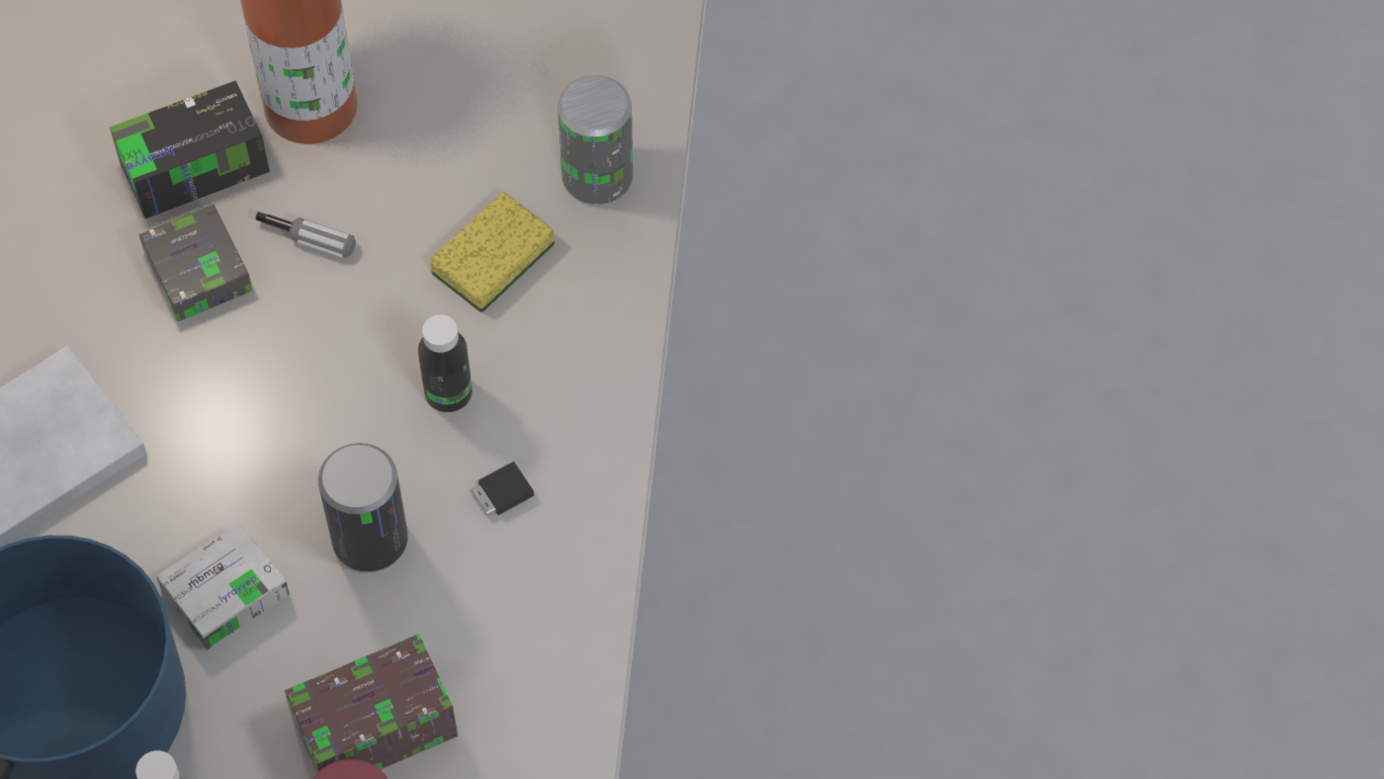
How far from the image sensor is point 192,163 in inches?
106.63

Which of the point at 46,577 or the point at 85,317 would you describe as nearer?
the point at 46,577

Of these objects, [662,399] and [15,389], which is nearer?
[15,389]

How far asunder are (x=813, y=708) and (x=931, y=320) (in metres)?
0.543

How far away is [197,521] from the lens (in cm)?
260.2

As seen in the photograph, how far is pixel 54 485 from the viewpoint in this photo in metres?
2.595

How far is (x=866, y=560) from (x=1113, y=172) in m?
0.642

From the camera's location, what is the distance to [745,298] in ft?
12.280

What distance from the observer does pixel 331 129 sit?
9.118 ft

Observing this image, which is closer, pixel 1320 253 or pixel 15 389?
pixel 15 389

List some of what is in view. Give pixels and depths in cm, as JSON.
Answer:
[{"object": "bottle", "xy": [444, 365], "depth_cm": 258.4}]

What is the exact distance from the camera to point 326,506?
2492 millimetres

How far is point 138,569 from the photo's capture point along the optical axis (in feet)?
8.049

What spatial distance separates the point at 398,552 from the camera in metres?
2.573

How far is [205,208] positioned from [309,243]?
0.328 feet

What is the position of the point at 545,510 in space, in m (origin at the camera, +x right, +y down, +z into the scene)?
(-0.128, 0.106, 2.610)

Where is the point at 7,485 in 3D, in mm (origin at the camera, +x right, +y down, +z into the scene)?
(-594, 84, 2595)

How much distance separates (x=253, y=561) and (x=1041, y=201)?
61.13 inches
